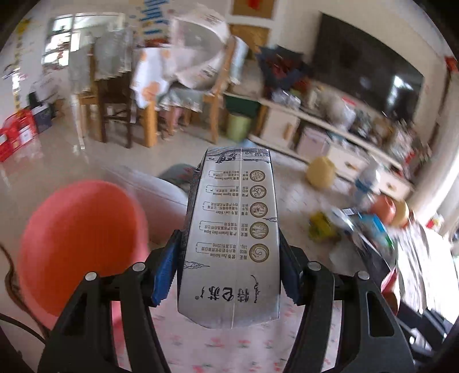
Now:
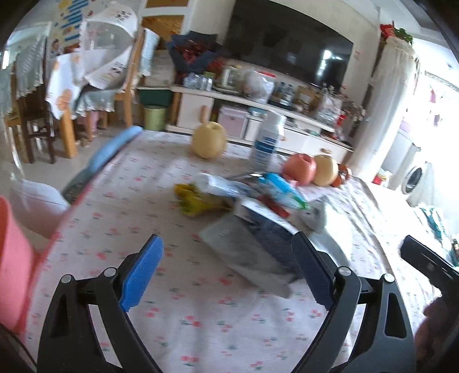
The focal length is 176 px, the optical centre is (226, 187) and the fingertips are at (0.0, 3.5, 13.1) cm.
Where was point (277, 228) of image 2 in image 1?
[380, 260]
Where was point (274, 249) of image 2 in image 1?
[374, 274]
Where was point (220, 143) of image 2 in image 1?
[332, 177]
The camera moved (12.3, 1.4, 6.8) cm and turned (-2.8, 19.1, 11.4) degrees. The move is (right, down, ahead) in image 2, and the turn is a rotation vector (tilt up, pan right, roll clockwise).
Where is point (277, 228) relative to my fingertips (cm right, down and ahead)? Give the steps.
Same point in image 1: (380, 260)
Lens distortion: too large to triangulate
Depth by eye ≈ 17.5 cm
Right of the camera ≈ 5.3 cm
Down from the camera ≈ 4.3 cm
From the fingertips = (right, down, depth) - fingertips = (5.3, 4.3, 17.5) - (0.0, 3.5, 13.1) = (5.3, 0.8, 4.4) cm
Between the fingers? no
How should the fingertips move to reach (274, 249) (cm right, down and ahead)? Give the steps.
Same point in image 1: (374, 274)
Lens distortion: too large to triangulate
Depth by eye ≈ 17.5 cm
Right of the camera ≈ 5.1 cm
Down from the camera ≈ 6.6 cm
From the fingertips = (right, down, depth) - fingertips = (5.1, 6.6, 17.5) - (0.0, 3.5, 13.1) = (5.1, 3.1, 4.4) cm
Between the fingers? no
